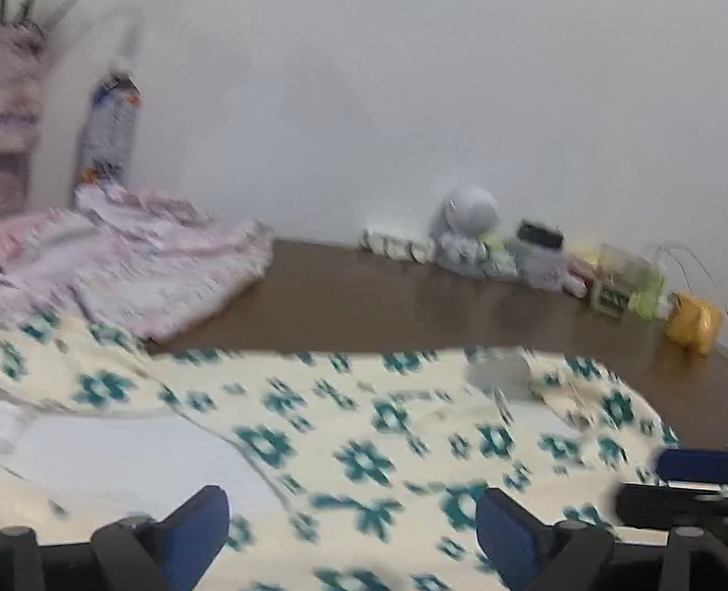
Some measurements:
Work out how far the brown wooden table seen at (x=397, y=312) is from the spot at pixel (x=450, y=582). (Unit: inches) 14.2 in.
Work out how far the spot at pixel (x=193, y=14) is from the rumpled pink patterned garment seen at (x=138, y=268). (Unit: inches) 15.5 in.
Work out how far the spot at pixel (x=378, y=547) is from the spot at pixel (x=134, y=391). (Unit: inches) 6.1 in.
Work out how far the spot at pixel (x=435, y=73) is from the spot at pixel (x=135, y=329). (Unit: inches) 23.5 in.
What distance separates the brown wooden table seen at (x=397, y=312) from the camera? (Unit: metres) 0.542 m.
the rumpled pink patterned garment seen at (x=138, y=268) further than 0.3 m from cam Yep.
